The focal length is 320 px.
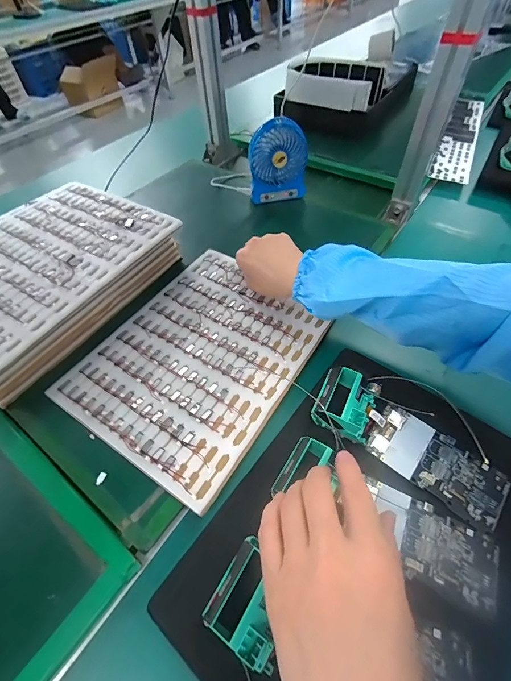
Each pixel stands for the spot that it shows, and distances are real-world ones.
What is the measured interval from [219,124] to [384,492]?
2.473 feet

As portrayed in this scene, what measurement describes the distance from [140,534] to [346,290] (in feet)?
1.000

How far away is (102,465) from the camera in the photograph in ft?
1.112

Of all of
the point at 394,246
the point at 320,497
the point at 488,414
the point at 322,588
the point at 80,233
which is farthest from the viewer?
the point at 394,246

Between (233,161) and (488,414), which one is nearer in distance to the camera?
(488,414)

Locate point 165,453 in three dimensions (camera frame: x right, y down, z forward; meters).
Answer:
(-0.094, 0.117, 0.335)

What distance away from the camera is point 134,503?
316 millimetres

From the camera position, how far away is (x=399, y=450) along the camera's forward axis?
1.119 feet

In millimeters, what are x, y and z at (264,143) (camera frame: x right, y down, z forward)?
(16, -338, 553)

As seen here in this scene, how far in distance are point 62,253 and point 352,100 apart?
0.689 meters

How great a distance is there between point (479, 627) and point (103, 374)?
0.430 meters

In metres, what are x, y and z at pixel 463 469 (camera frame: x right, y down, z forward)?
(0.211, 0.131, 0.327)

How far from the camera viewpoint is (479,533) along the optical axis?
294 mm

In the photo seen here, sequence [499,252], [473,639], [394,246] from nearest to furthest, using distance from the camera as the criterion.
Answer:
[473,639], [499,252], [394,246]

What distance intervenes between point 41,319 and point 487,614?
50.0 centimetres

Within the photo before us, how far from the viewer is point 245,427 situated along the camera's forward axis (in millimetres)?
351

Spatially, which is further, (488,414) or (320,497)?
(488,414)

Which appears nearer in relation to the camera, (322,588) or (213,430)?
(322,588)

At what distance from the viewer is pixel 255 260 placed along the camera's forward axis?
1.330 feet

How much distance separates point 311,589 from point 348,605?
0.018 m

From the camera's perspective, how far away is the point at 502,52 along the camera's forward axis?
3.589 feet

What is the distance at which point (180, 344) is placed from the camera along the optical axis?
0.421 meters

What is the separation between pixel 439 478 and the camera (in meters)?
0.322
